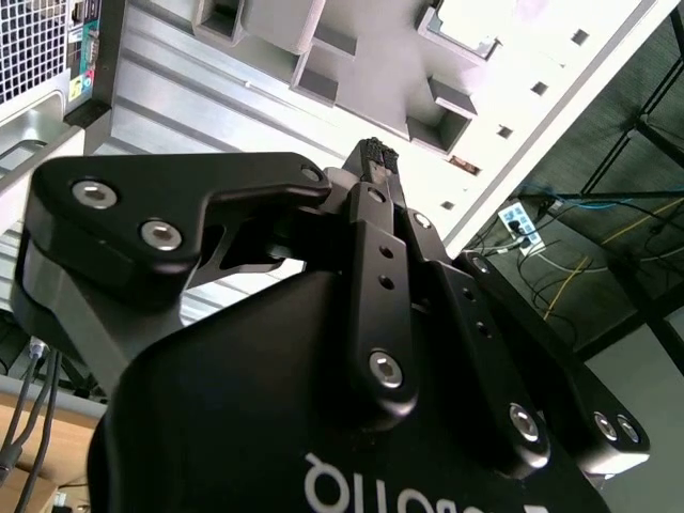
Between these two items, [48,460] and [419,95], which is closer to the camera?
[419,95]

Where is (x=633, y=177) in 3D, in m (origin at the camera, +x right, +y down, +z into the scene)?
(0.870, -0.228, 1.240)

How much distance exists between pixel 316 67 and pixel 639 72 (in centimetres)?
114.8

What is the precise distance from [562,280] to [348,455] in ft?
5.387

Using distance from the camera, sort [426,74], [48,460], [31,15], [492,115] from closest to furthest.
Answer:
[31,15], [426,74], [492,115], [48,460]

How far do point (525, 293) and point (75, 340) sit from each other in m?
1.650

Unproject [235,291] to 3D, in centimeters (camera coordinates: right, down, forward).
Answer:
(-11.7, 4.1, 47.7)

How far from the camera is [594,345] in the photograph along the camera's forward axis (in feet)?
5.542

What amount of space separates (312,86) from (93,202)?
24.8 centimetres

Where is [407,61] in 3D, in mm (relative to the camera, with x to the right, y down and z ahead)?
(49, -140, 306)

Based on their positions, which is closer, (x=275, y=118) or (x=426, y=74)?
(x=426, y=74)

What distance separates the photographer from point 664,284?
147.6cm

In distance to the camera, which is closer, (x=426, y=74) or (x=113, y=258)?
(x=113, y=258)

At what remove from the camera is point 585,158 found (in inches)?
48.65

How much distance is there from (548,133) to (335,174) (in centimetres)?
27.1

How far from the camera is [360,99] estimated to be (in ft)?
1.069

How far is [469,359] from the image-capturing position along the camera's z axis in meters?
0.085

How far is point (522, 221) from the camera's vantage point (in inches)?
53.63

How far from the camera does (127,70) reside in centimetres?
32.4

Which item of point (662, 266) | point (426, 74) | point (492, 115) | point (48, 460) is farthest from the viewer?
point (662, 266)

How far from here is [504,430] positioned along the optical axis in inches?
2.83

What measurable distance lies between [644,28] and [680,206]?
1.285 meters

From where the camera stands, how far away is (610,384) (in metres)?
1.612
